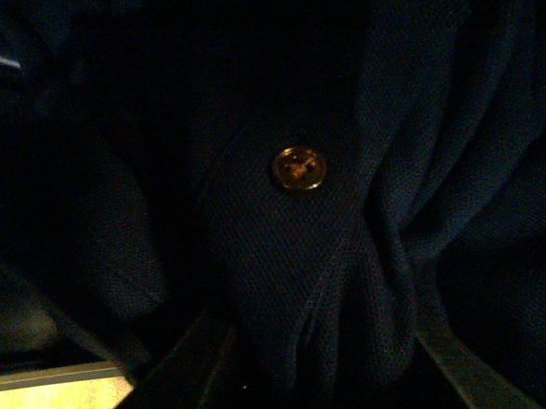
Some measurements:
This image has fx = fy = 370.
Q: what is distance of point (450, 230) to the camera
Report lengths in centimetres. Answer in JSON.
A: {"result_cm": 8}
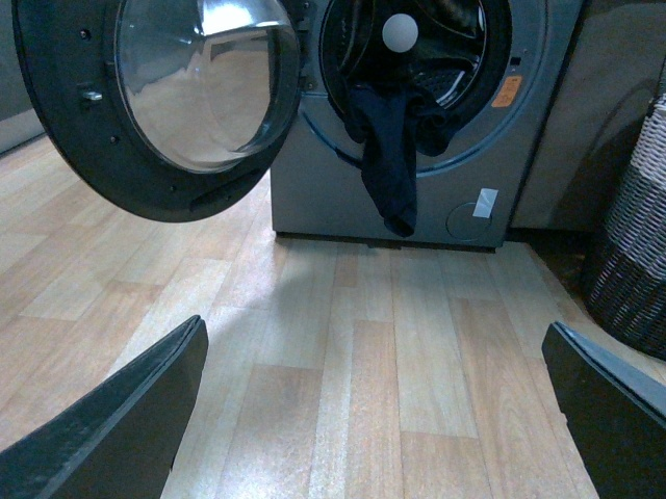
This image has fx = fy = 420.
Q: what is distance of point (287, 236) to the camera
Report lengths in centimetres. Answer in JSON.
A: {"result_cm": 113}
